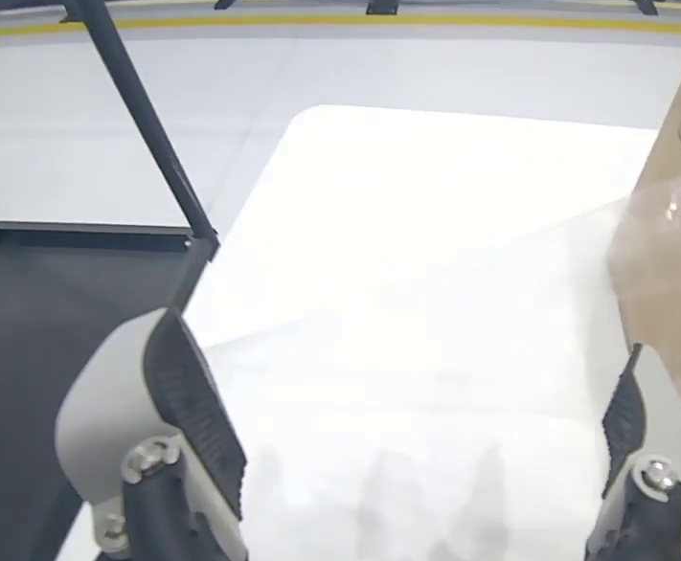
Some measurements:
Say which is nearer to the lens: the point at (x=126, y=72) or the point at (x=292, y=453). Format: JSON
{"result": "point at (x=292, y=453)"}
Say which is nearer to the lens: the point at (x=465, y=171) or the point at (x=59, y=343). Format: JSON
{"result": "point at (x=465, y=171)"}
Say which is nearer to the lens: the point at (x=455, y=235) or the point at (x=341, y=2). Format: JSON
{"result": "point at (x=455, y=235)"}
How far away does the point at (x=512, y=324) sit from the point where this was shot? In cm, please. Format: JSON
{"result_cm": 27.1}
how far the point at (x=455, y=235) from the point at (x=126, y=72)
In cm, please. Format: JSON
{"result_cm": 38.2}
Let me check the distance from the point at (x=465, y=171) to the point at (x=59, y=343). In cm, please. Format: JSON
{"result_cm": 52.0}
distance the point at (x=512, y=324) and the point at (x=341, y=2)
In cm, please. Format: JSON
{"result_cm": 229.0}
